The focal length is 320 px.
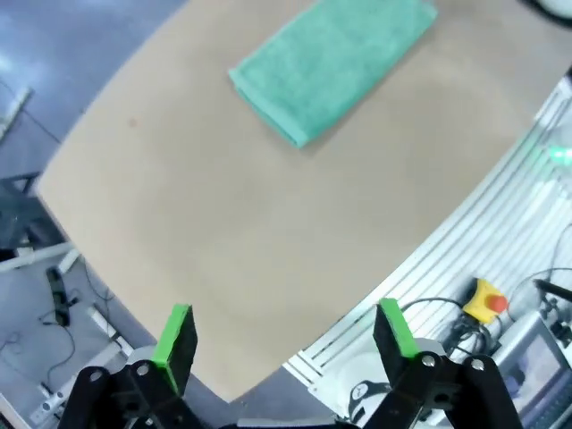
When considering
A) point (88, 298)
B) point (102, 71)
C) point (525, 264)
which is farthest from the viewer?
point (88, 298)

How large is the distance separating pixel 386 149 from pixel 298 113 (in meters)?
0.15

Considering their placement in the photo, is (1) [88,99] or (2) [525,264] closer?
(2) [525,264]

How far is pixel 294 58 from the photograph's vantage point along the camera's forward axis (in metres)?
0.49

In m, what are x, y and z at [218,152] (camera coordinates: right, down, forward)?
(-0.107, -0.111, 0.510)

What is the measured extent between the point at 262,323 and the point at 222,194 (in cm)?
22.9

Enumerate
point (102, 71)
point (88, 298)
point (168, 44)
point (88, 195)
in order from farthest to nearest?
point (88, 298) → point (102, 71) → point (88, 195) → point (168, 44)

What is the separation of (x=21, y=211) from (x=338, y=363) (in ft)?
4.48

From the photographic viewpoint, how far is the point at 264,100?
0.50 metres

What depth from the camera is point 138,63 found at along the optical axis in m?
0.50

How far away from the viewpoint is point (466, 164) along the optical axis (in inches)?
19.33

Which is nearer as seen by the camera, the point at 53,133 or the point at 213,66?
the point at 213,66

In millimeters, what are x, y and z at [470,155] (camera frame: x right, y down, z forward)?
(321, -112, 489)

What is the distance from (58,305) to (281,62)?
180.1 cm

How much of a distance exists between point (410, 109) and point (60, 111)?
5.796 ft

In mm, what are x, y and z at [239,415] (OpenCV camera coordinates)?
(-248, 1060, 1545)

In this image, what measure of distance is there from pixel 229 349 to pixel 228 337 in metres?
0.03

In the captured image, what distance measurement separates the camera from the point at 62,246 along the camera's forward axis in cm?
125.9

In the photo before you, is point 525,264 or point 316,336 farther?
point 525,264

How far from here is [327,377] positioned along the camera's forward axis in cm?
68.5

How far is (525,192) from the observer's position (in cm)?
62.4

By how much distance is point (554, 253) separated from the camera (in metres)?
0.64

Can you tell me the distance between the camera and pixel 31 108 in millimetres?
1420
